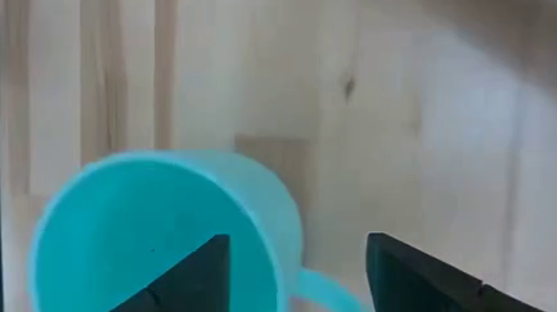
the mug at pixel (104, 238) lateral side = left
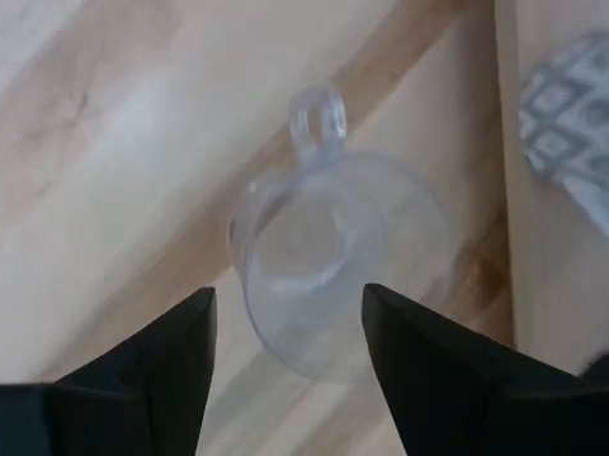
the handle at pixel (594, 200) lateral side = right
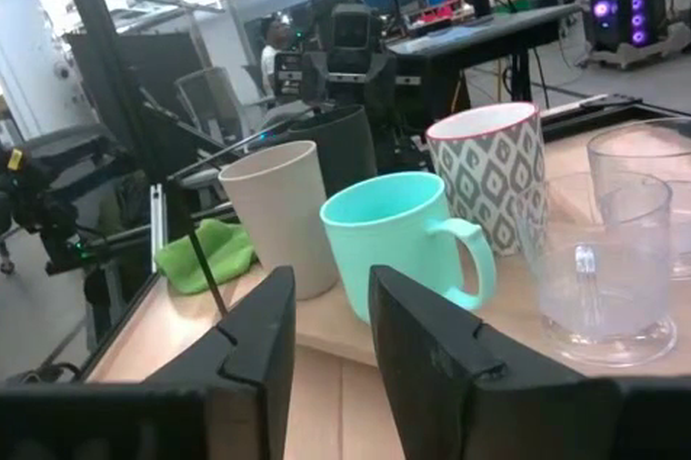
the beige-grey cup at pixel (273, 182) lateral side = left
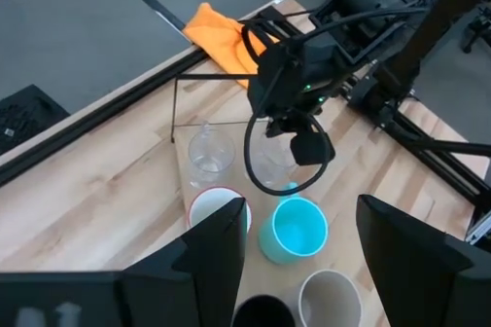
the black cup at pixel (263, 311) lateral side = left
